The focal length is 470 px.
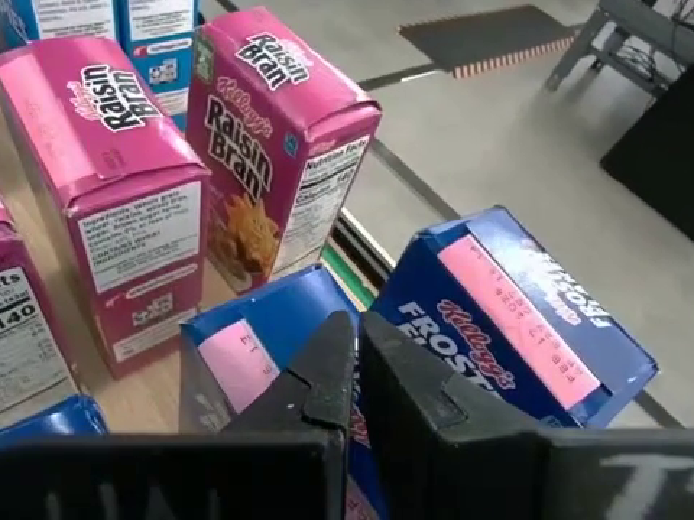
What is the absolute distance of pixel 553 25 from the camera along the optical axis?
322.3 centimetres

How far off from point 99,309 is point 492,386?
5.12 inches

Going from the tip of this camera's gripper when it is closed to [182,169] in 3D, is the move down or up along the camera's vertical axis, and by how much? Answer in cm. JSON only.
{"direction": "up", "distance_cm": 4.4}

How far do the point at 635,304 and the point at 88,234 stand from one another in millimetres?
2093

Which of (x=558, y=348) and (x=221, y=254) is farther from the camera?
(x=221, y=254)

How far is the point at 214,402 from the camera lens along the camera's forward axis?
10.7cm

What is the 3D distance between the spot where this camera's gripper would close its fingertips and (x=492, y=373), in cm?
5.3

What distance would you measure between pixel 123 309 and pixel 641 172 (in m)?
2.601

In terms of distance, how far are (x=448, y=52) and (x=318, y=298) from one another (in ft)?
9.079

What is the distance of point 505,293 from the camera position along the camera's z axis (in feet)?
0.461

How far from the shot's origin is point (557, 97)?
263.2cm

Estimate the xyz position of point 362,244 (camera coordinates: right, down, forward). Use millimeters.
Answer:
(15, -15, 482)

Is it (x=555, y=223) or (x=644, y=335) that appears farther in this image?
(x=555, y=223)

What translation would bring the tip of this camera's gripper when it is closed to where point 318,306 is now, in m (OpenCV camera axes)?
(-0.011, -0.006, 0.010)

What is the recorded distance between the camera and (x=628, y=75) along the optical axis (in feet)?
8.215

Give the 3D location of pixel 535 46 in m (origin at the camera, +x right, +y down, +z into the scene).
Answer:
(1.156, -1.311, 2.944)

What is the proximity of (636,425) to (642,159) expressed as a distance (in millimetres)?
1309

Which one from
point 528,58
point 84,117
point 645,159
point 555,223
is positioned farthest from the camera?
point 528,58

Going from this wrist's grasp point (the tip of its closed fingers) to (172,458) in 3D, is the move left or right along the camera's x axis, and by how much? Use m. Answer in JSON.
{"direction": "left", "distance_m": 0.016}

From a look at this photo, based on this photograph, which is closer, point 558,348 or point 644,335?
point 558,348

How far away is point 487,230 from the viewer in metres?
0.151

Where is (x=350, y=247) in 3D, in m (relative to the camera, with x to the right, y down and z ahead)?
(0.003, -0.012, 0.479)

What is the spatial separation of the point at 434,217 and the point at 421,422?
1.769 metres

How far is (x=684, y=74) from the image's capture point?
2019mm

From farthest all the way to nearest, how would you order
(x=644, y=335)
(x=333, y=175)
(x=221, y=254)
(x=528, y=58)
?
(x=528, y=58) → (x=644, y=335) → (x=221, y=254) → (x=333, y=175)

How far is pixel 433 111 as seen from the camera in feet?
7.250

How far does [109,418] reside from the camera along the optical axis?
0.200m
